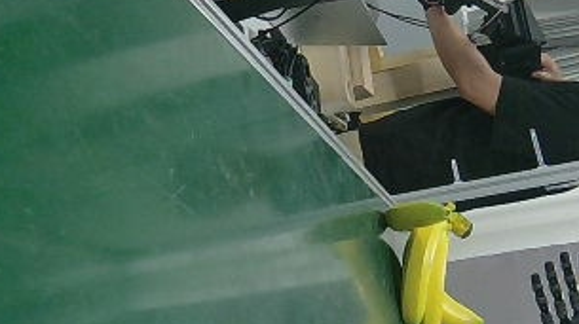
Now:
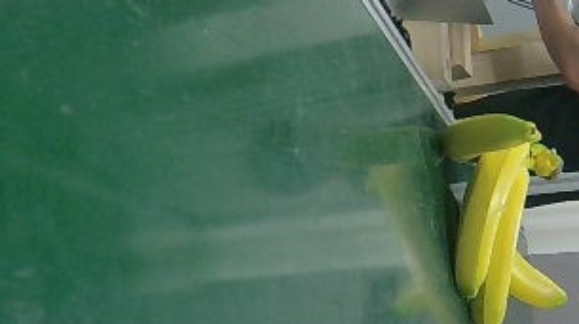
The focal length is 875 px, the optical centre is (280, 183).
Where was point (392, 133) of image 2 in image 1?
[269, 160]
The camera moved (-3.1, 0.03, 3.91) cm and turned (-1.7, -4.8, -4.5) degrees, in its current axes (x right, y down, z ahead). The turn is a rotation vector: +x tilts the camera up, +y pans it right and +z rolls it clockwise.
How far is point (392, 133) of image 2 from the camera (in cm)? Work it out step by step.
Same point in image 1: (269, 160)
Lens distortion: small
Corrected for the turn = (269, 160) rotated by (1.7, 4.8, 4.5) degrees = (345, 136)
Shift in x = 345 − 392 = -47 px
Pixels from centre = 345 − 280 = 65 px
Depth = (focal length × move right − pixels from centre × move ahead) / shift = (875 × (-3.1) − 65 × 3.91) / (-47) = (-2712.5 − 254.15) / (-47) = -2966.65 / (-47) = 63.1 cm
